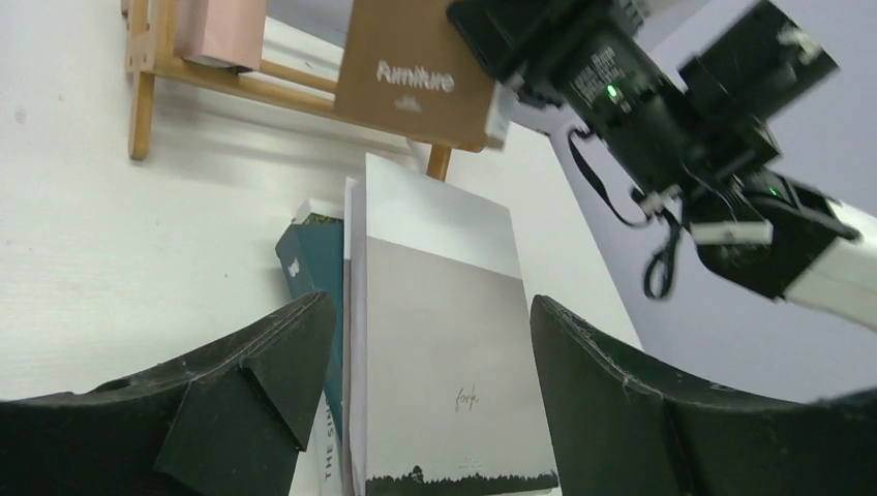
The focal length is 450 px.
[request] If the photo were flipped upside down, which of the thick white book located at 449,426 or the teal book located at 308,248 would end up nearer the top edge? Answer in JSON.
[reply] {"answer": "the thick white book"}
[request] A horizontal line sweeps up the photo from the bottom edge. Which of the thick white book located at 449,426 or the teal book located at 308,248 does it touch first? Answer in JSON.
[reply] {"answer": "the thick white book"}
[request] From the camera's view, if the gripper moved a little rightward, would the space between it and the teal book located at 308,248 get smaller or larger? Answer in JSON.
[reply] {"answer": "larger"}
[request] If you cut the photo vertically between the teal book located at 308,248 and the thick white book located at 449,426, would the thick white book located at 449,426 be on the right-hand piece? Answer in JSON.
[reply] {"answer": "yes"}
